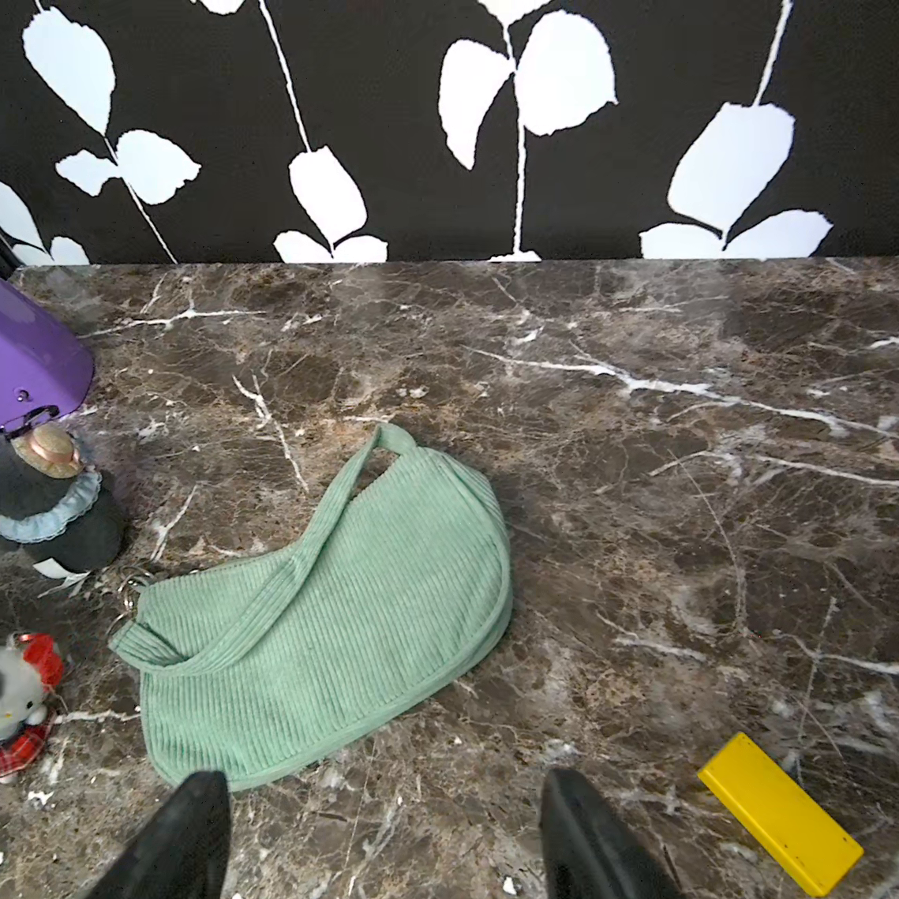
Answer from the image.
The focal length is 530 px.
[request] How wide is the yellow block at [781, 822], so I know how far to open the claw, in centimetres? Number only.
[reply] 3.1
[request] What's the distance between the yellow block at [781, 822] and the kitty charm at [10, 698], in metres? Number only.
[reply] 0.424
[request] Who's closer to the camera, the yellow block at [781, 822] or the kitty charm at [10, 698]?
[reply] yellow block
